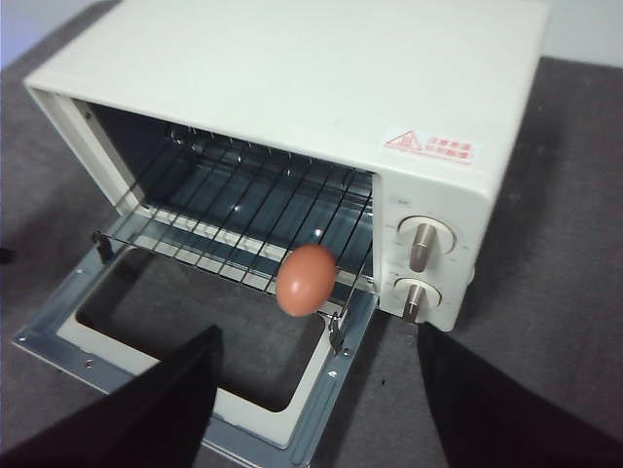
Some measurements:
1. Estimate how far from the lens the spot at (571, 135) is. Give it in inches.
around 20.9 in
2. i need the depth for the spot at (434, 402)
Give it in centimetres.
around 10.7 cm
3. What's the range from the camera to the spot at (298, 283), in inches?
around 11.8 in
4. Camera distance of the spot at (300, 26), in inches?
around 13.5 in
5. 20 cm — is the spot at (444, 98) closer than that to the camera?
no
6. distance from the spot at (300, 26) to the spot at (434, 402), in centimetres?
around 31.4 cm
